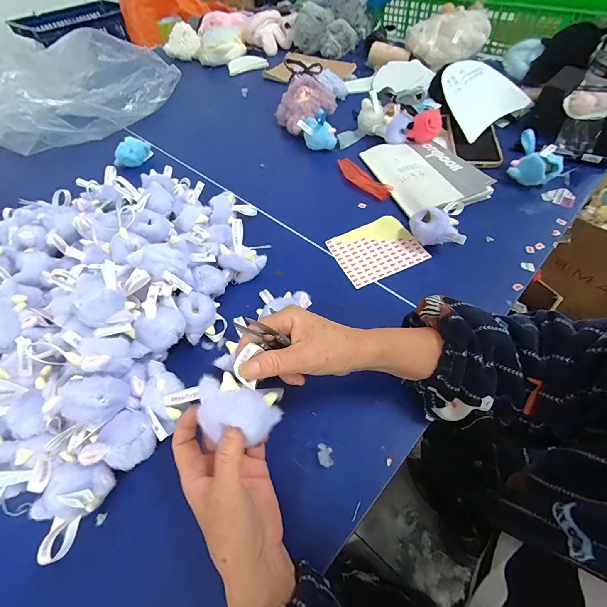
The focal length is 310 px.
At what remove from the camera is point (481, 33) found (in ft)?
2.276

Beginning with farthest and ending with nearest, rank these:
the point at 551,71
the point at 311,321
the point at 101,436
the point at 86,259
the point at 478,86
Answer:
the point at 551,71 > the point at 478,86 > the point at 86,259 > the point at 101,436 > the point at 311,321

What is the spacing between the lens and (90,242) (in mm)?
425

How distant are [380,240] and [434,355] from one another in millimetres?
230

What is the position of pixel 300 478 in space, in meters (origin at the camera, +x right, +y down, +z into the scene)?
(-0.003, 0.173, 0.302)

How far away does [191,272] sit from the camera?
396 millimetres

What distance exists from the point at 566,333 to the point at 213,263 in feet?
1.321

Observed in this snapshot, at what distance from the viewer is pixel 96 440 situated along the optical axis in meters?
0.301

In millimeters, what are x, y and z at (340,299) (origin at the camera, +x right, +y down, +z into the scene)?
(50, -6, 414)

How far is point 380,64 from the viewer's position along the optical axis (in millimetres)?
747

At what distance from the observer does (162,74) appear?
0.776 m

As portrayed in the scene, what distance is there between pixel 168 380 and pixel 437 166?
527 mm

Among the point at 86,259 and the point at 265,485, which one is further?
the point at 86,259

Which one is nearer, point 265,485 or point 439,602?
point 265,485

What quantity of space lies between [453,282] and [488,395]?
183mm

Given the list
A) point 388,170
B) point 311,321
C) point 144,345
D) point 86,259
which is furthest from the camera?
point 388,170

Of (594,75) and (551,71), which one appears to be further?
(551,71)

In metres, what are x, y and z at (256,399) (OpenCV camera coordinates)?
(-0.039, 0.079, 0.252)

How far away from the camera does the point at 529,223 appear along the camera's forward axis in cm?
45.5

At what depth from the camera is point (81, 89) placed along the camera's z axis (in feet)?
2.298

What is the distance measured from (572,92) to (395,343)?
0.592 m

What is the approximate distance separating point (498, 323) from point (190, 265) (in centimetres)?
36.1

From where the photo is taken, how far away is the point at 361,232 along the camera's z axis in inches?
18.59
